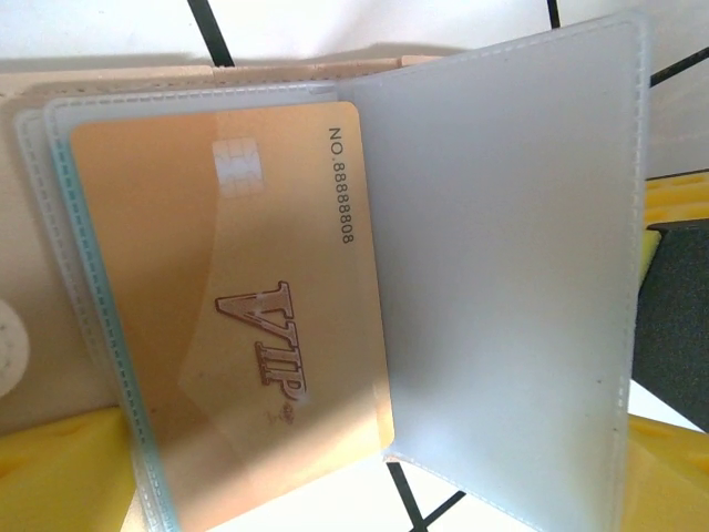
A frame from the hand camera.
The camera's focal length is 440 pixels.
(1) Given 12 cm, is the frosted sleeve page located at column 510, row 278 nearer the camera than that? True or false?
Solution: true
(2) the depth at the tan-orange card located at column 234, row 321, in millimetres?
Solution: ~88 mm
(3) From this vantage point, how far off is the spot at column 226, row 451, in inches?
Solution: ~3.7 in
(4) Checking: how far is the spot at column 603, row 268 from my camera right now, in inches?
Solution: ~2.6 in
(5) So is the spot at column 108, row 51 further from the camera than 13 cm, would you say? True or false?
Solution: false
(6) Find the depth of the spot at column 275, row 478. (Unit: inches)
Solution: ~4.0 in
